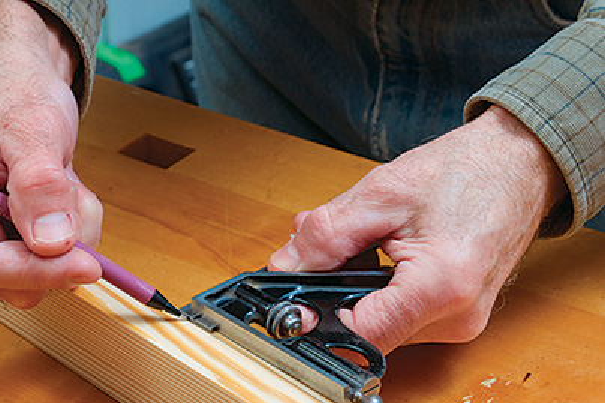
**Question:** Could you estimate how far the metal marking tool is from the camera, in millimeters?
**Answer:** 532

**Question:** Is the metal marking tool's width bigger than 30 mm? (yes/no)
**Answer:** Yes

